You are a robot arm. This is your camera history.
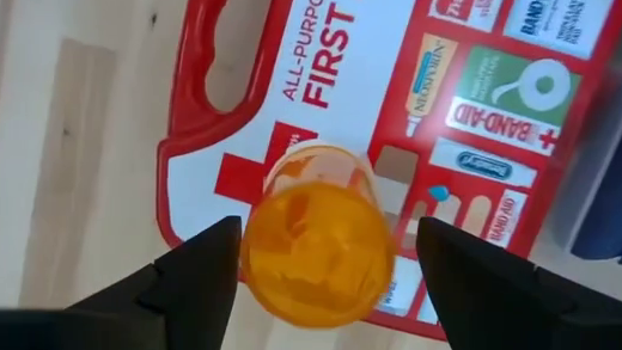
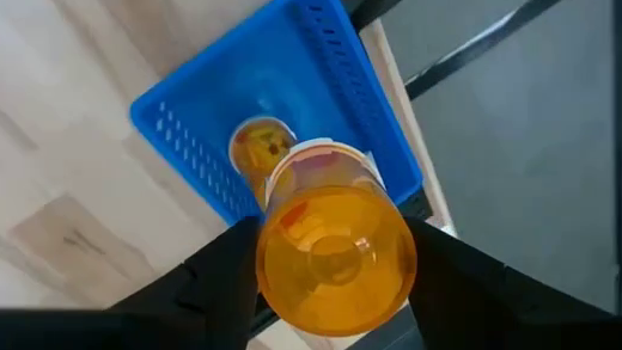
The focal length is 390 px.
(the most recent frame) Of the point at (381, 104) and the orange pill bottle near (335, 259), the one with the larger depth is the point at (381, 104).
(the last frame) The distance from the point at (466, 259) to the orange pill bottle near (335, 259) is 0.03m.
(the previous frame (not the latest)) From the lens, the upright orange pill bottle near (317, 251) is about 0.09m away.
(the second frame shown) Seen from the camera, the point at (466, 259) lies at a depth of 0.08m.
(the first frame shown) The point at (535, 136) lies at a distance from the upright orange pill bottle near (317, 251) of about 0.11m.
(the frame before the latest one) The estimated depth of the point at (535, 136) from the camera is 0.16m.
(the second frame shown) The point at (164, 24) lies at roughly 0.21m from the camera.
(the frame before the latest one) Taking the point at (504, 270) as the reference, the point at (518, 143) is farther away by 0.08m.
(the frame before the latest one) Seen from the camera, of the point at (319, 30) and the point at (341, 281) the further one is the point at (319, 30).
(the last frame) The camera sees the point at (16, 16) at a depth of 0.18m.
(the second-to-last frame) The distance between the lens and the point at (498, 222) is 0.16m.
